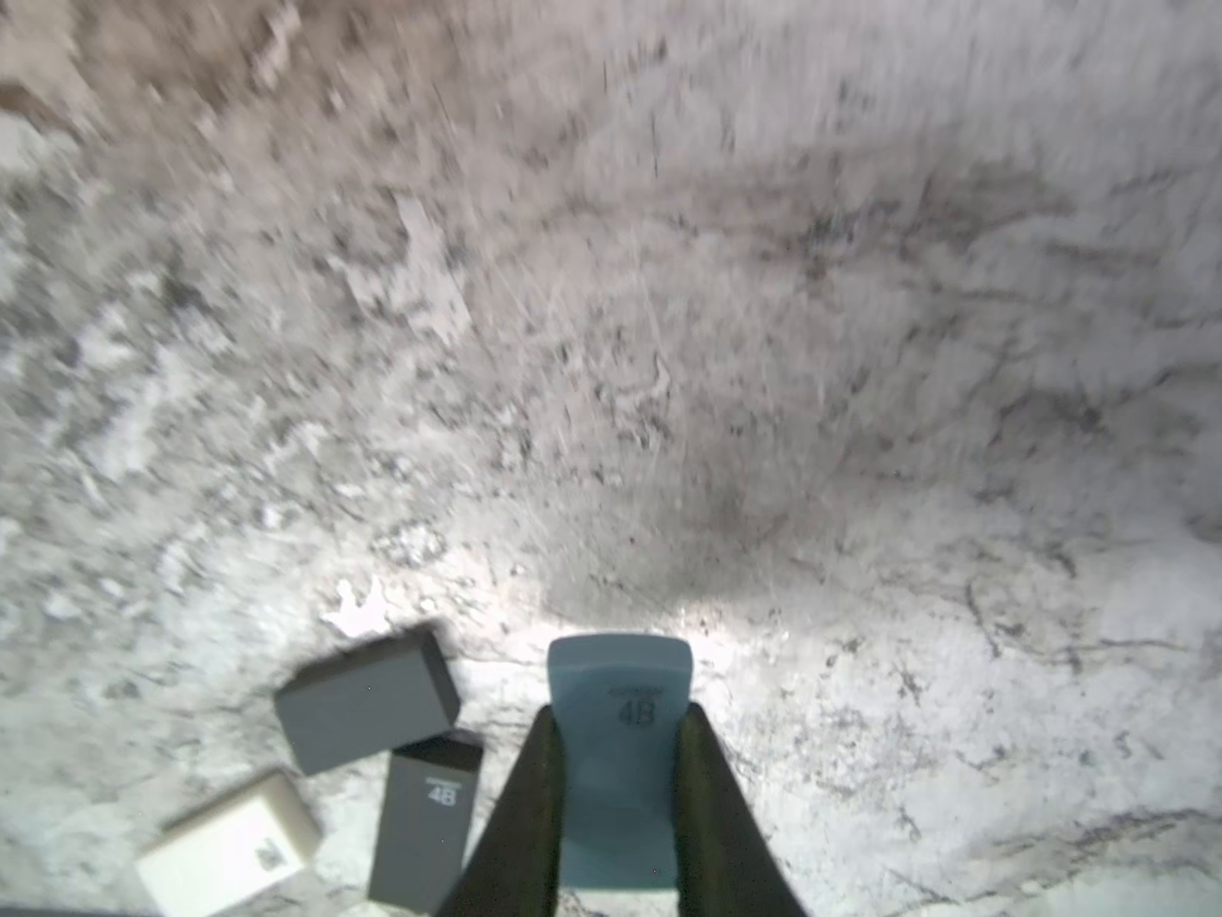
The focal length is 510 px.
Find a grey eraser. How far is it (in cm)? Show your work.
Location: (367, 701)
Endpoints: (283, 730), (449, 674)
Size in pixels = √((449 - 283)² + (730 - 674)²) = 175 px
True size ≈ 4.6 cm
Depth = focal length · true size / size in pixels = 510 · 4.6 / 175 = 13.4 cm
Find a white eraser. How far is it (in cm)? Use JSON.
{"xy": [250, 842], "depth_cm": 14.6}
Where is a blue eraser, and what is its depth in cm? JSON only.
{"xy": [617, 676], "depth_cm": 8.2}
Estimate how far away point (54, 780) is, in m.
0.15
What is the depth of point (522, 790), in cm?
7.2
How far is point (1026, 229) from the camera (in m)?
0.13
